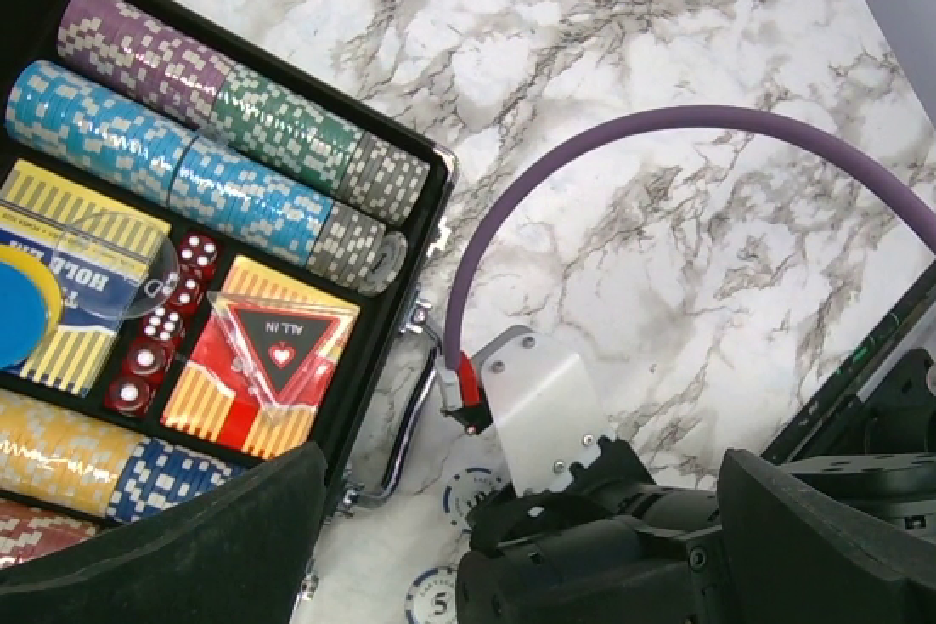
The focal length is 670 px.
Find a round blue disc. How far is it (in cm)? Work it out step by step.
Position in the image: (24, 315)
Opposite edges: (23, 274), (23, 359)
Size in the image = 359 − 274 = 85 px
Real size ≈ 3.7 cm
Depth = focal length × real size ÷ size in the image = 670 × 3.7 ÷ 85 = 29.2 cm
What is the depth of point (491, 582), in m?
0.198
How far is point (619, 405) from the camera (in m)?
0.452
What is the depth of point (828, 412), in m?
0.535
